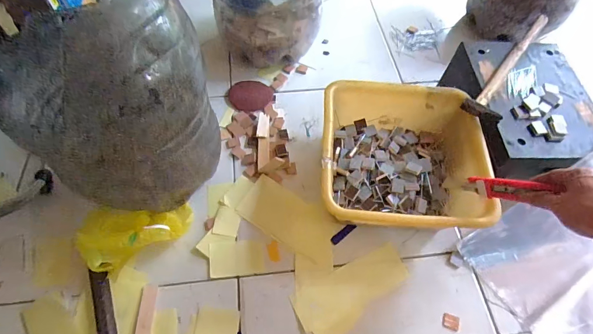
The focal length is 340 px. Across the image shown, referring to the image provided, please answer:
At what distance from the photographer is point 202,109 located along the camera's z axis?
0.50 metres

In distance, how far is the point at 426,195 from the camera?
0.60 metres

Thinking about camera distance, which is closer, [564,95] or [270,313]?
[270,313]

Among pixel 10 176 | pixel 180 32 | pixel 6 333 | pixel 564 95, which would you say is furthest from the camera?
pixel 10 176

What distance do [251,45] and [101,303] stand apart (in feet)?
1.79

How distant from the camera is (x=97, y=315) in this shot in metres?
0.52

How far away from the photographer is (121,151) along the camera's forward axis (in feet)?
1.67

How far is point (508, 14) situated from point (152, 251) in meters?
0.90

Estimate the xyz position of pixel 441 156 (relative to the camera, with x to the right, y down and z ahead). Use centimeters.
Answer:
(27.3, -2.0, 64.4)

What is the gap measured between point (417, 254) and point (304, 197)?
8.65 inches

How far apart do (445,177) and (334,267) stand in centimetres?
25.6

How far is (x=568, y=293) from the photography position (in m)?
0.56

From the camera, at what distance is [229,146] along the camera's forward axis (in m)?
0.69

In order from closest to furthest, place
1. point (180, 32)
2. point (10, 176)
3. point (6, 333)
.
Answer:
point (180, 32)
point (6, 333)
point (10, 176)

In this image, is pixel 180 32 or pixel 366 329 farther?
pixel 366 329

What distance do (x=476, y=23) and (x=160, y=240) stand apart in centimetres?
86.6

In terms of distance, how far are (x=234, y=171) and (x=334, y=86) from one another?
248 millimetres

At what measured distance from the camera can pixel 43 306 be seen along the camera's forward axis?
52.8 cm

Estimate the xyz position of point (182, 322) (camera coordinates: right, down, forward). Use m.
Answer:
(-0.177, 0.241, 0.532)

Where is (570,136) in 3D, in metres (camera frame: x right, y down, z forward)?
(0.450, -0.049, 0.562)

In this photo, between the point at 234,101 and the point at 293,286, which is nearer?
the point at 293,286

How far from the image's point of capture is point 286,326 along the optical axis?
1.740 feet

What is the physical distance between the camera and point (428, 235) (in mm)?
606
